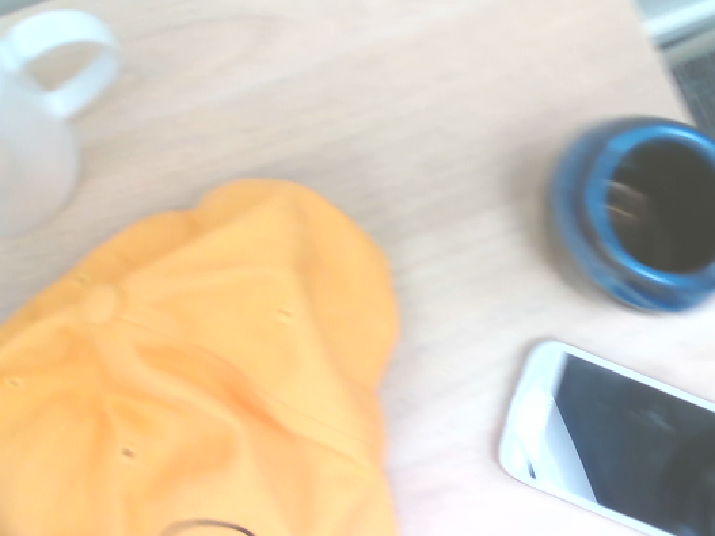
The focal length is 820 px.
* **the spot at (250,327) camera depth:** 12.7 in
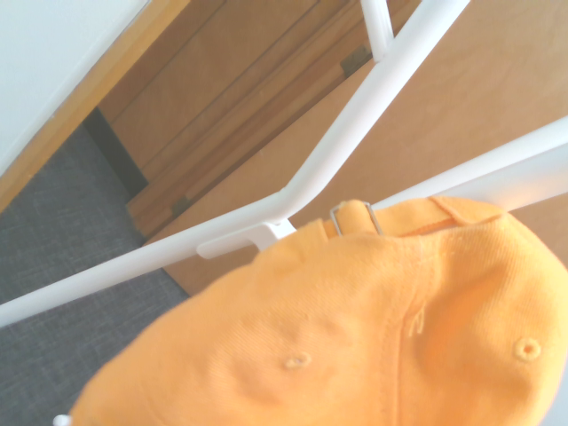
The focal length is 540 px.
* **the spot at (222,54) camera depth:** 84.1 in
